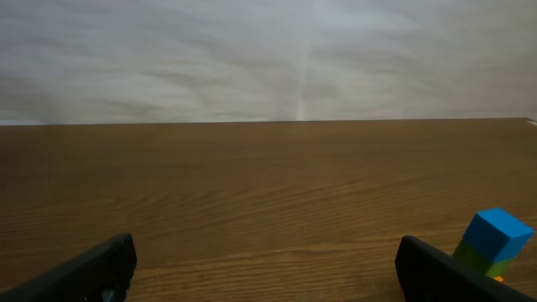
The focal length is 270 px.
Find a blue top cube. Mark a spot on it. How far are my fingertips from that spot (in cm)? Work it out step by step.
Where the fingertips would meet: at (263, 252), depth ≈ 9.6 cm
Blue top cube: at (498, 234), depth ≈ 21.4 cm
Ahead = object depth - fingertip depth = 21.4 - 9.6 = 11.8 cm
Right of the fingertips ≈ 18.7 cm
Down from the fingertips ≈ 3.0 cm
Total distance = sqrt(ahead^2 + right^2 + down^2) = sqrt(11.8^2 + 18.7^2 + 3.0^2) = 22.3 cm
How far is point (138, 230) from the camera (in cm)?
33.1
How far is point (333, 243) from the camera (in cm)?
33.9
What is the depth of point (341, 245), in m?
0.337
